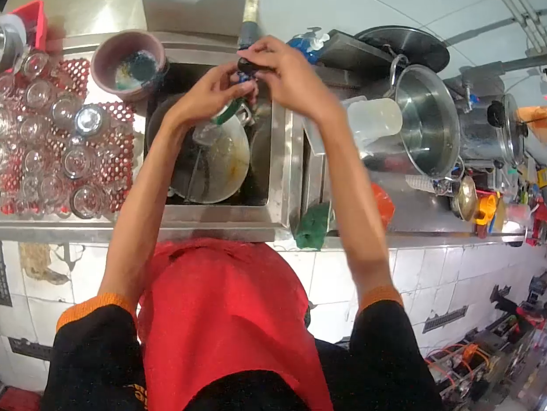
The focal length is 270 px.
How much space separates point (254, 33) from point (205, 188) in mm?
628

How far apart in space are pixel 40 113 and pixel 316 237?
77.6cm

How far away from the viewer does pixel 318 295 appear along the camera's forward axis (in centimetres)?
185.5

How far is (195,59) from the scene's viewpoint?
67.2 cm

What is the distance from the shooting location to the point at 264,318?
1.149 feet

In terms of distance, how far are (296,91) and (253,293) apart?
29.9 cm

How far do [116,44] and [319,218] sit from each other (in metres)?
0.71

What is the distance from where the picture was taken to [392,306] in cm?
36.4

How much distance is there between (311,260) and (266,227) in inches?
43.92

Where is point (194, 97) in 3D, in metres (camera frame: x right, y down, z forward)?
(-0.110, -0.160, 0.362)

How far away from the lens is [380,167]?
84.3 centimetres

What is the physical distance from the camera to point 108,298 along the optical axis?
28.0cm

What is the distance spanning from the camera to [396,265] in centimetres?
216.3

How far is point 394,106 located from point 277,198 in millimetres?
414

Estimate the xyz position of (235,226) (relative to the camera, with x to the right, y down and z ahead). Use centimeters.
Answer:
(-10.5, 5.6, 73.4)

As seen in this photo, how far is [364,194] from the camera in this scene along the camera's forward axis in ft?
1.24

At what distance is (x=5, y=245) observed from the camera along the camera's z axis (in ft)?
3.50

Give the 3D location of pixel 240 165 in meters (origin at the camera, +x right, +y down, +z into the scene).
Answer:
(-0.114, -0.142, 0.944)
